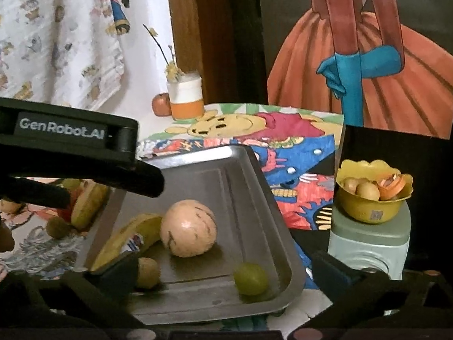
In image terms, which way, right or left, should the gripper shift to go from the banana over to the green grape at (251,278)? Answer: right
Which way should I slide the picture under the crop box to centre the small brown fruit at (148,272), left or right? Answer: right
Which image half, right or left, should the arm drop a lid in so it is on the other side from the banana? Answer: right
